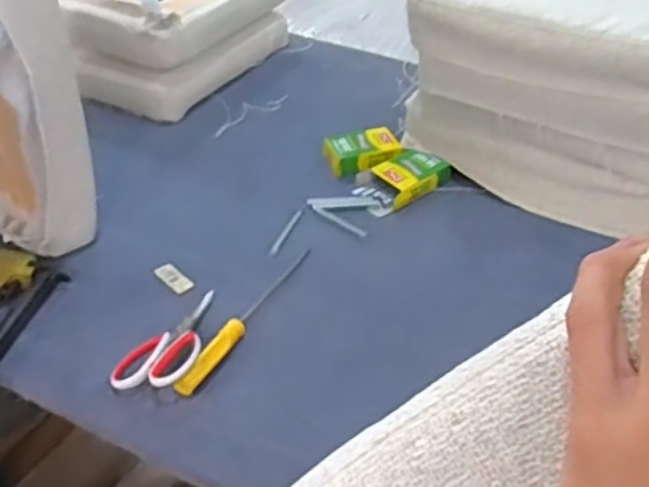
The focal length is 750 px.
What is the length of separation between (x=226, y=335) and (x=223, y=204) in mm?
324

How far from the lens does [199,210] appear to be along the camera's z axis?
1205 millimetres

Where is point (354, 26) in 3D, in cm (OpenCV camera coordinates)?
(9.5, -66.0, 225.0)

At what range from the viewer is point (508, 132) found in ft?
3.79

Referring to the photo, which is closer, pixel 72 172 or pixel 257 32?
pixel 72 172

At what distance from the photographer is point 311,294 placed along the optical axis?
104.4 centimetres

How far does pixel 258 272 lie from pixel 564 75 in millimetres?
515

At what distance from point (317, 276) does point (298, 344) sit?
0.414 ft

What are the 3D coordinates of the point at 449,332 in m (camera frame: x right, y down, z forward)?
(0.165, 0.116, 0.969)

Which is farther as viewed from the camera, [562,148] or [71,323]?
[562,148]

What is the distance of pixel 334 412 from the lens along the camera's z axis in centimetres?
92.2

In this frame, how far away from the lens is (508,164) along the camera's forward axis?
1.19m

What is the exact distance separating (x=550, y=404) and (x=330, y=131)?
118.5 centimetres

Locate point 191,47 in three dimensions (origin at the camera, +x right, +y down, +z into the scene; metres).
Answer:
(-0.239, -0.361, 1.400)

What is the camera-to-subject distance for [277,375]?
94.9 cm

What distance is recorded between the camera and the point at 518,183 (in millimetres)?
1208

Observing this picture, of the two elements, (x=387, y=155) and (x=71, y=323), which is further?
(x=387, y=155)

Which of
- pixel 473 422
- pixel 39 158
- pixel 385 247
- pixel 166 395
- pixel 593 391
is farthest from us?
pixel 385 247

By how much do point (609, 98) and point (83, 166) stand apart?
2.344 ft

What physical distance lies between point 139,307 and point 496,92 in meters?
0.60

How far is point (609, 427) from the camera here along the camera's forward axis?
22.7 cm

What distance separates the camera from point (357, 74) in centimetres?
159.3

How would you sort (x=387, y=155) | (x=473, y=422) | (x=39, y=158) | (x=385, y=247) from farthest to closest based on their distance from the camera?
(x=387, y=155), (x=385, y=247), (x=39, y=158), (x=473, y=422)
